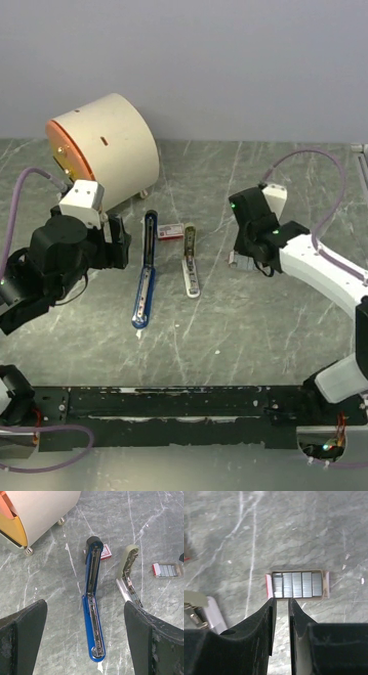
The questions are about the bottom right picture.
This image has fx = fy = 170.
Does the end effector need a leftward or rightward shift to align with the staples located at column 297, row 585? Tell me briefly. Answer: The staples located at column 297, row 585? right.
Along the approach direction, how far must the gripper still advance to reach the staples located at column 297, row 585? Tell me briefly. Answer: About 2.4 in along the axis.
